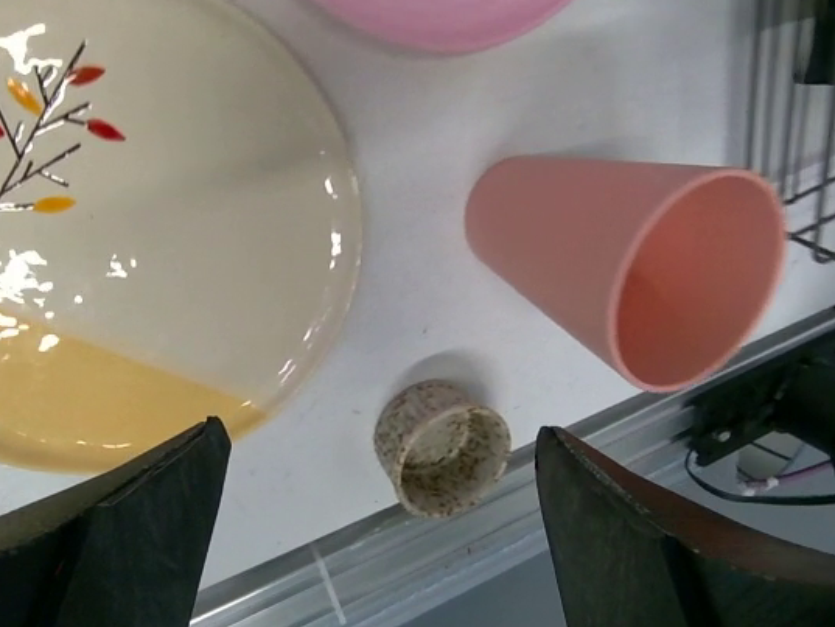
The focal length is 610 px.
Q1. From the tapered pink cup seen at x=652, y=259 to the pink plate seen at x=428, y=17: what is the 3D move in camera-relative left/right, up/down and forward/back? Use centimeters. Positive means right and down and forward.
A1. [-10.7, -9.8, -2.9]

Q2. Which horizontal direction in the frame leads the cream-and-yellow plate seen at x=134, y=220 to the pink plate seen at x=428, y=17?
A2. right

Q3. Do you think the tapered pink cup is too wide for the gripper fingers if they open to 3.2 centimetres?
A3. yes

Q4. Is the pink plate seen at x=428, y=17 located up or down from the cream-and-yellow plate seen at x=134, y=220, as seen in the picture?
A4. up

